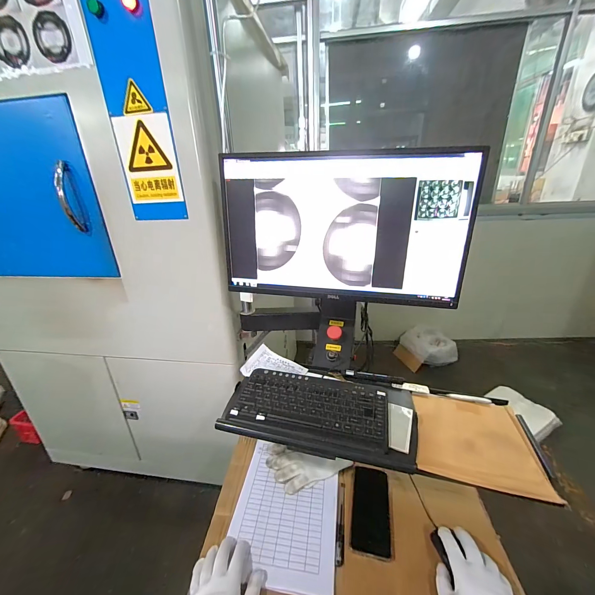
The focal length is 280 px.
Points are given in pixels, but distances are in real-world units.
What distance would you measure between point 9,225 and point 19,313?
438mm

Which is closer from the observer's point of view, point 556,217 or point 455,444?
point 455,444

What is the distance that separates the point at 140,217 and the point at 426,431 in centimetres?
87.4

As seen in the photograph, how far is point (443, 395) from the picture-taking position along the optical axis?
62.8 cm

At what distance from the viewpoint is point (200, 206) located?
73.7cm

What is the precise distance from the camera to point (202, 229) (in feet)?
2.494

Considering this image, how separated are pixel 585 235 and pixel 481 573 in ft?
8.125

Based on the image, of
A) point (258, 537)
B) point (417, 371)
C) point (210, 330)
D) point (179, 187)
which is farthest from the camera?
point (417, 371)

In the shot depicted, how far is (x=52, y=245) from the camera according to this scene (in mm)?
1352

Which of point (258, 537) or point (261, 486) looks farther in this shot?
point (261, 486)

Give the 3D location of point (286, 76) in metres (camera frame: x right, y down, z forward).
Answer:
(-0.055, -1.114, 1.413)

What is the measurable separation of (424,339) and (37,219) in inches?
90.18

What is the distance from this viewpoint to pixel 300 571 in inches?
19.69

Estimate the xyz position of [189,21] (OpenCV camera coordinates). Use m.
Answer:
(-0.235, -0.598, 0.610)

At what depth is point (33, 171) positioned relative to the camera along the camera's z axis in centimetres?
121.3

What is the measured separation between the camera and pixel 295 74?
1618mm

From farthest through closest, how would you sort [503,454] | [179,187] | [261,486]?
[179,187] → [261,486] → [503,454]

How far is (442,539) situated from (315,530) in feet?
0.762

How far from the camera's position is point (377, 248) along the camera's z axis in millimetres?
622

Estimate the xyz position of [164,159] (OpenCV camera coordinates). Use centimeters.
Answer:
(-33.0, -34.3, 69.9)

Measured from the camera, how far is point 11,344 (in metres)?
1.024

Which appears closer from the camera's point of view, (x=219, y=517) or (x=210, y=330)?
(x=219, y=517)

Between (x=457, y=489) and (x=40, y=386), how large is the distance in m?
1.485
